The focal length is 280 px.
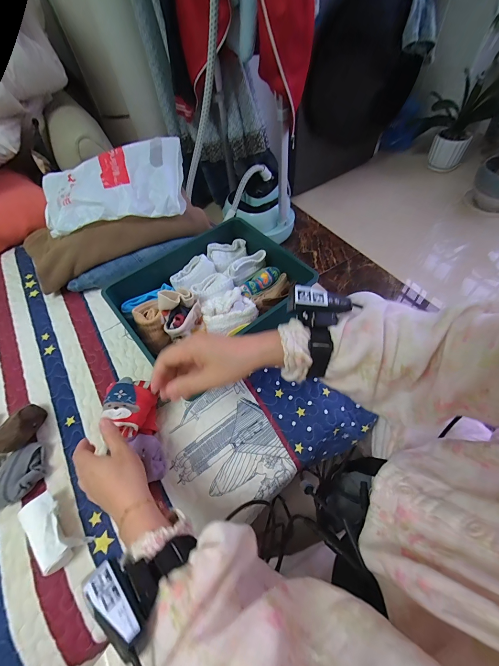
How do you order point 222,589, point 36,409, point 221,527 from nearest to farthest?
point 222,589 < point 221,527 < point 36,409

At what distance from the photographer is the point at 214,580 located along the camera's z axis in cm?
24.0

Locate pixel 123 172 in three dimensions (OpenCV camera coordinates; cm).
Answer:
(-26.2, -33.4, 59.2)

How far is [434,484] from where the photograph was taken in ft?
1.051

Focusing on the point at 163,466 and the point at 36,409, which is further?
the point at 36,409

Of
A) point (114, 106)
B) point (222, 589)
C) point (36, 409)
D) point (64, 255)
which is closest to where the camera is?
point (222, 589)

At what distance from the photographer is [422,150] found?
1700 millimetres

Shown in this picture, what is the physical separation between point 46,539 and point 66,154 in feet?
3.202

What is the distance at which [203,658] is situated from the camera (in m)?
0.204

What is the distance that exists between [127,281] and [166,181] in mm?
244

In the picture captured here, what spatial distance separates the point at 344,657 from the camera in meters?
0.216

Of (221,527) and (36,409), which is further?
(36,409)

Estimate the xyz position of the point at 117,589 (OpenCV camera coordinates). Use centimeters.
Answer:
(-11.2, 21.7, 24.2)

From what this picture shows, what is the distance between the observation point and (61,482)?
42.8cm

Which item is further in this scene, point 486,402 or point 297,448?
point 297,448

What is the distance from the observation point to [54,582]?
14.53 inches

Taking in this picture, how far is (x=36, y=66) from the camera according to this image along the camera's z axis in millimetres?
803

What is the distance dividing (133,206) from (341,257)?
0.993 metres

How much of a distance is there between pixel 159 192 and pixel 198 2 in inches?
25.81

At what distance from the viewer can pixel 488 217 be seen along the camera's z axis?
4.772 feet

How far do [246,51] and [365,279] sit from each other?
90.2cm

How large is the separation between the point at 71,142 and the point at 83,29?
57.3 centimetres

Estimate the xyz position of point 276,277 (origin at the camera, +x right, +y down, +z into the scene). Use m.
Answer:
(0.051, -0.105, 0.543)
